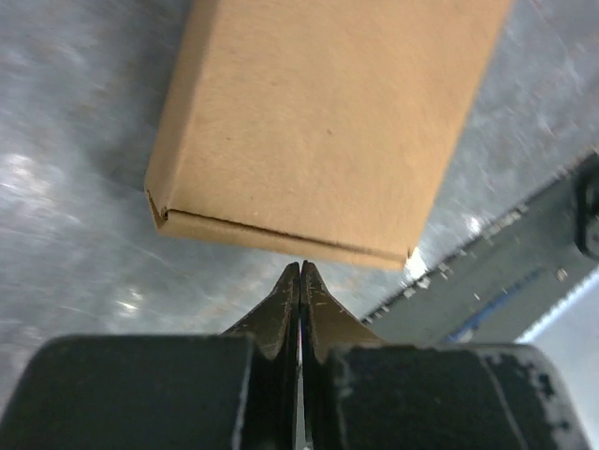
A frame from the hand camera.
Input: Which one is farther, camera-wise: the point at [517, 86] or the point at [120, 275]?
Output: The point at [517, 86].
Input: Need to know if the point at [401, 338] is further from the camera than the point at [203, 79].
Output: Yes.
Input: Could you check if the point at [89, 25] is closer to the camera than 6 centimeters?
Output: No.
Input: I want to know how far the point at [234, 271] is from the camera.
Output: 16.5 centimeters.
